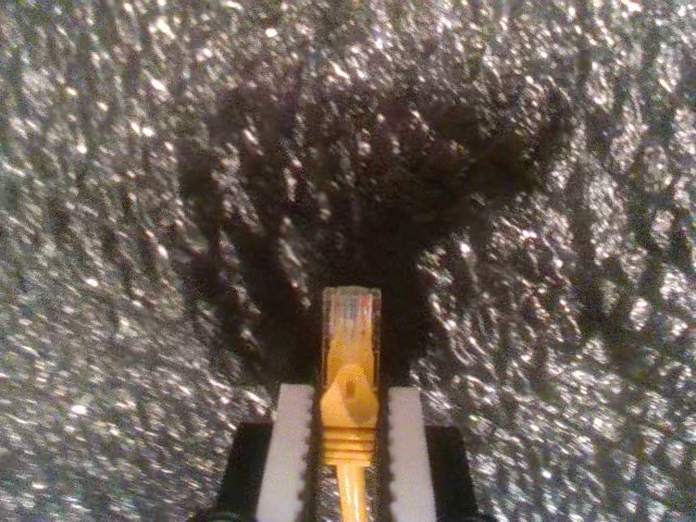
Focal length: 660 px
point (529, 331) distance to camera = 14 cm
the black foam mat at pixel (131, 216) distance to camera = 13 cm
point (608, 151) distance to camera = 12 cm
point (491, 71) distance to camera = 12 cm
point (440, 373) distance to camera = 14 cm
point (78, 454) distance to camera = 15 cm
